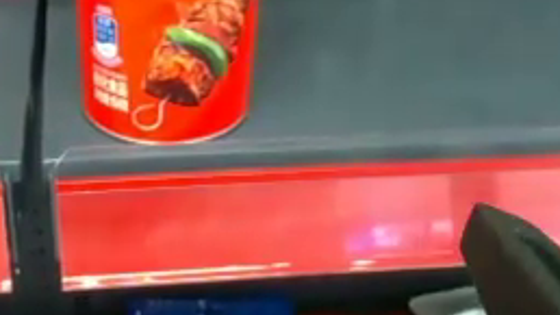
Work out how far the spot at pixel (304, 44) is from the camera's viewpoint. No need to be exact. Reply in plain English.
By my estimate, the spot at pixel (304, 44) is 34 cm from the camera.
Which is closest to the camera between the spot at pixel (530, 77) and the spot at pixel (541, 216)? Reply in plain English.
For the spot at pixel (530, 77) versus the spot at pixel (541, 216), closer to the camera is the spot at pixel (541, 216).
What's the camera's distance to the spot at pixel (209, 246)? No need to be exact. Reply in plain English.
The camera depth at the spot at pixel (209, 246) is 26 cm.
How far does the spot at pixel (224, 153) lie from the point of view of this shot? No need to be exact. Reply in plain English.
Seen from the camera, the spot at pixel (224, 153) lies at a depth of 25 cm.
The spot at pixel (276, 127) is how far from the camera? No need to be exact. Reply in plain English.
The camera sees the spot at pixel (276, 127) at a depth of 27 cm.
How far back from the lens is the spot at pixel (255, 203)? No need to be exact. Reply in plain English.
The depth of the spot at pixel (255, 203) is 26 cm.
Work out how far the spot at pixel (276, 127) is from the spot at pixel (255, 203). No need to be exact. Reply in plain English.
A straight line from the spot at pixel (276, 127) to the spot at pixel (255, 203) would be 3 cm long.
